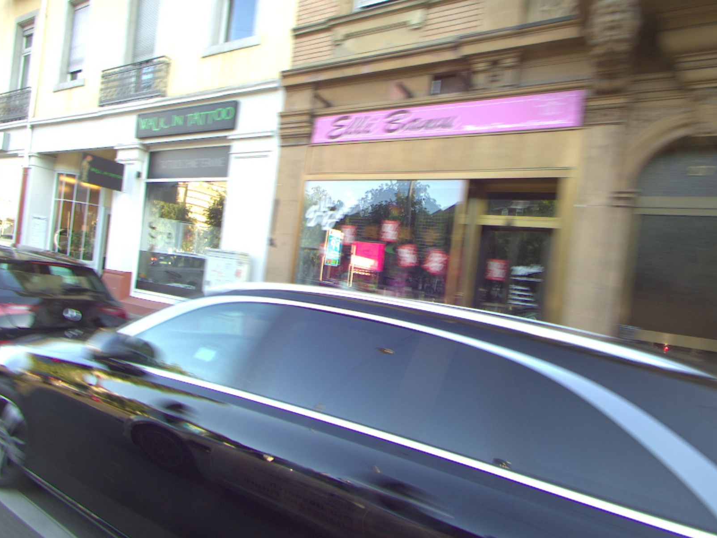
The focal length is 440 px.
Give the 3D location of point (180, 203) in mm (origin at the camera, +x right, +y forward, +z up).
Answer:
(-5149, 12507, 1805)

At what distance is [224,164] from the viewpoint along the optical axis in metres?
8.66

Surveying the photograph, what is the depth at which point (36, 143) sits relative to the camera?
1187cm

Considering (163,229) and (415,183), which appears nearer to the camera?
(415,183)

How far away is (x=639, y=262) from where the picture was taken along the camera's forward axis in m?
5.32

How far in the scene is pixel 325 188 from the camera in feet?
25.7

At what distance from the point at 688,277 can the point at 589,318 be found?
1099mm

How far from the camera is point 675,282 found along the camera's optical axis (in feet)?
16.9

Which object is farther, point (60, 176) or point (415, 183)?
point (60, 176)

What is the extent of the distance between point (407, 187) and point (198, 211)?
8.27m

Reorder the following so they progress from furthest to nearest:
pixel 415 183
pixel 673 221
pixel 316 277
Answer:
pixel 316 277, pixel 415 183, pixel 673 221

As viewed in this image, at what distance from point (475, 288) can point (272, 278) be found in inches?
129

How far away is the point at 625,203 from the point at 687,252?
0.82 meters

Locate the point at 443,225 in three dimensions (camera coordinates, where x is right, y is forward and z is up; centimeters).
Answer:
(262, 1396, 129)

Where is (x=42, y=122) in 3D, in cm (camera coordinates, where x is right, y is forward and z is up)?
(-852, 1157, 380)

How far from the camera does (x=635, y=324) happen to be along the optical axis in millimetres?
5271

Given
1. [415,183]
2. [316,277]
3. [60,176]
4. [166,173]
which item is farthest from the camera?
[60,176]

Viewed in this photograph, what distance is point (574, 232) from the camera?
209 inches

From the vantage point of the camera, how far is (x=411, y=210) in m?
12.4

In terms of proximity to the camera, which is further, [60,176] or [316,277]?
[60,176]

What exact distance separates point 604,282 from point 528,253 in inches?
309

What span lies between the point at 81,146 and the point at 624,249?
1169 cm

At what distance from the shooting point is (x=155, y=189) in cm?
1005
